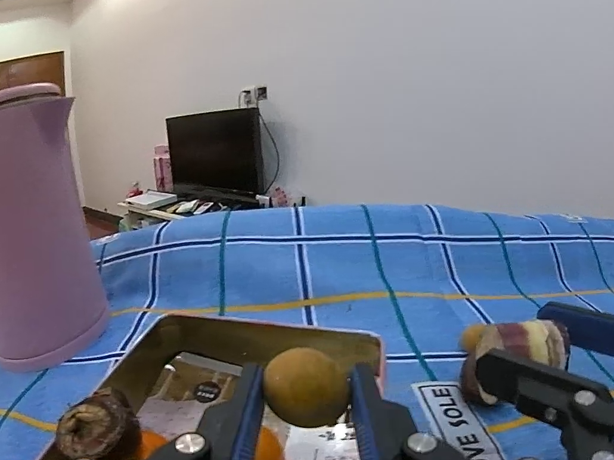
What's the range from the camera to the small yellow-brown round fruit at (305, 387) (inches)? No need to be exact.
around 4 inches

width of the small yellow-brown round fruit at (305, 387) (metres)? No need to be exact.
around 0.03 metres

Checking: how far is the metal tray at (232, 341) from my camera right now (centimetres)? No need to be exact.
around 24 centimetres

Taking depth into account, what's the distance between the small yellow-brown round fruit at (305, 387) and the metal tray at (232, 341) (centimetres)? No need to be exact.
around 14 centimetres

